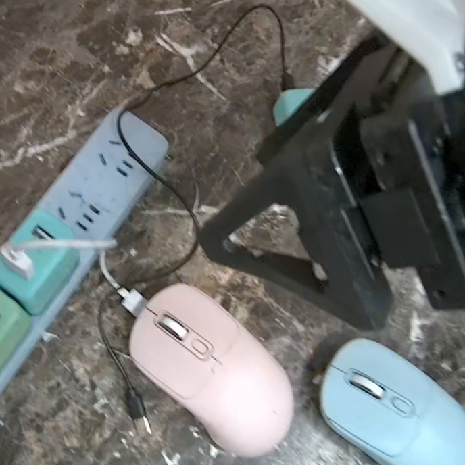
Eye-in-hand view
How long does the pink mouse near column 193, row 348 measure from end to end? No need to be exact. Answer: 4 inches
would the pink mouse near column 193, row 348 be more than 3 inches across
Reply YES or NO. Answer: NO
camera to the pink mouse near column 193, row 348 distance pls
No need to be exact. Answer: 10 inches
